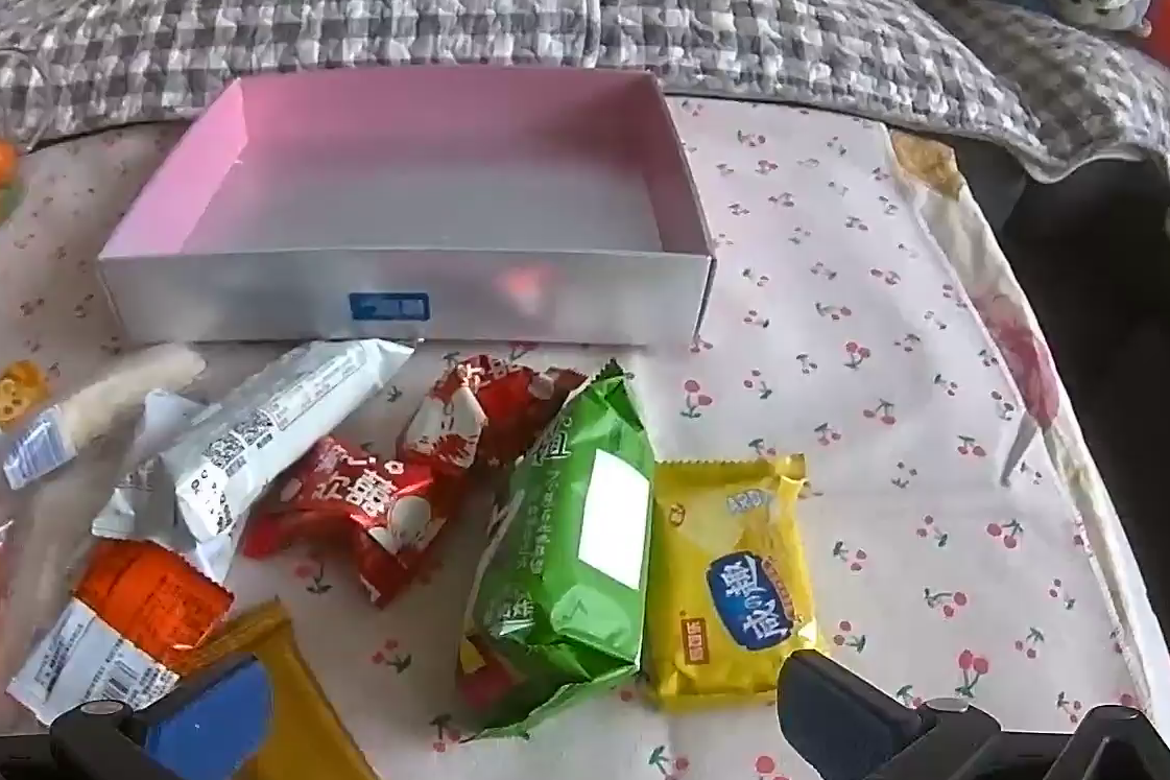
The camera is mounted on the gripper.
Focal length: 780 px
the green packet @ (556, 609) width, estimated (cm)	4.5
less depth (the yellow packet @ (731, 605) vs the pink-lined box)	yellow packet
the green packet @ (556, 609) distance from lens (cm)	19.4
Distance (the yellow packet @ (731, 605), the green packet @ (556, 609)) (cm)	6.5
